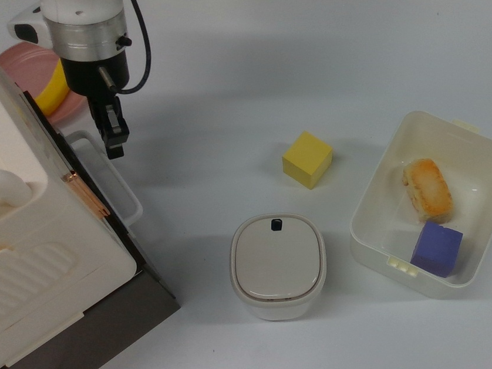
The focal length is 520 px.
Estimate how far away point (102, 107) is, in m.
0.648
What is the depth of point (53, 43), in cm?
58.6
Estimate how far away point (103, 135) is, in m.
0.704
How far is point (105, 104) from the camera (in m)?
0.647
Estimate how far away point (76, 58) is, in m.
0.590
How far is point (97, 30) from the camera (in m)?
0.573
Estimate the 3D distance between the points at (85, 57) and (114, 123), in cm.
9.6
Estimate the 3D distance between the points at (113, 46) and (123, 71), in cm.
4.8
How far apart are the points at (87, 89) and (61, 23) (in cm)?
8.9
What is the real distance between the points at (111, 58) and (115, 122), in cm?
8.0
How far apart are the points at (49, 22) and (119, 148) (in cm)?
21.0
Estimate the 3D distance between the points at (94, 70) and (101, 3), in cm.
8.5
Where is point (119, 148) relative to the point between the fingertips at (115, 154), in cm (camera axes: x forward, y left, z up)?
-2.1, -1.3, 0.7
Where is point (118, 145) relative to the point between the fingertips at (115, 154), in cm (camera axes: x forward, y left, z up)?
-2.5, -1.4, 1.1
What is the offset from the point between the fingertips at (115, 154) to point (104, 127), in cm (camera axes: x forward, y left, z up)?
-6.0, -0.8, 3.4
